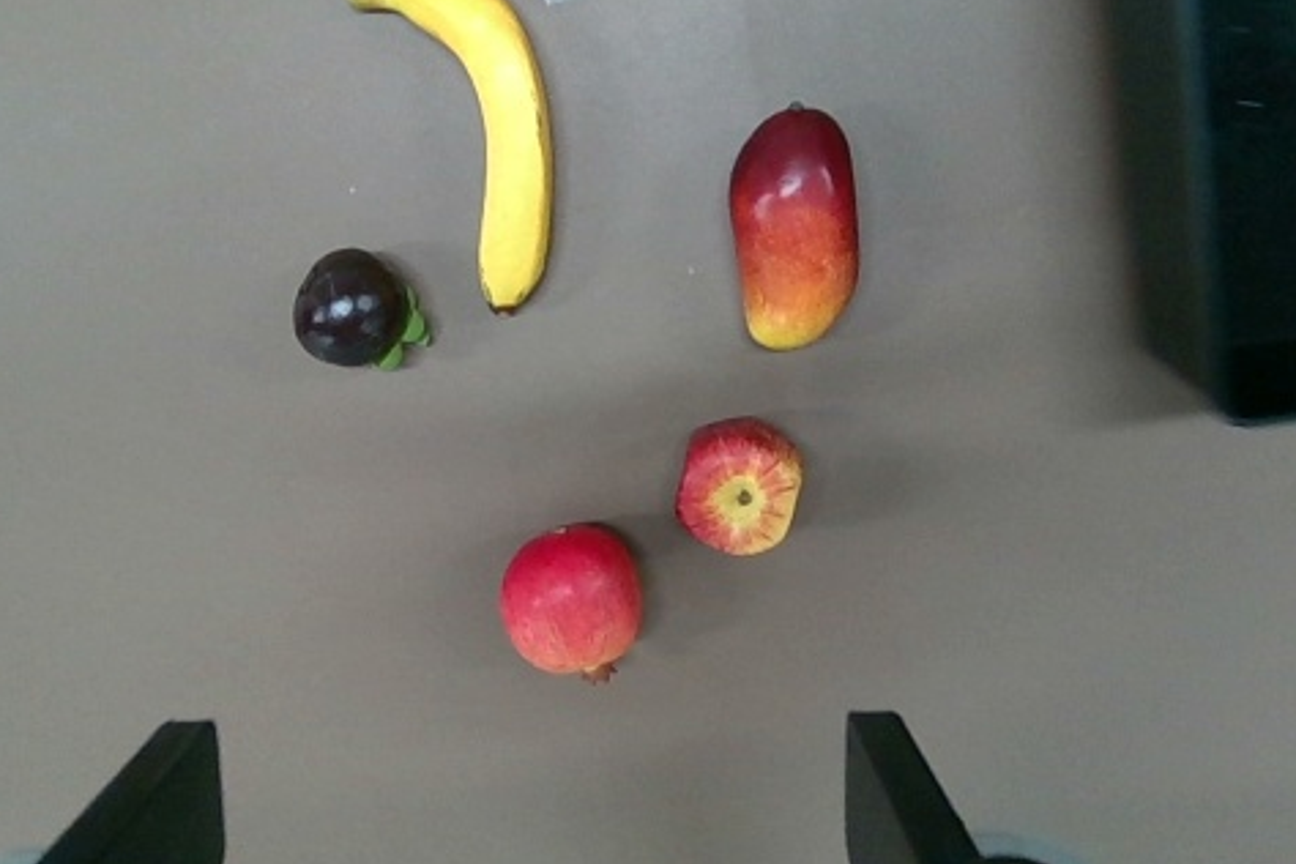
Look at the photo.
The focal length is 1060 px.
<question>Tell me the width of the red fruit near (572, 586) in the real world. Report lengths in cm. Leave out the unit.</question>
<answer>7.4</answer>
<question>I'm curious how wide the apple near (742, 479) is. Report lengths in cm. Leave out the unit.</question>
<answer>5.9</answer>
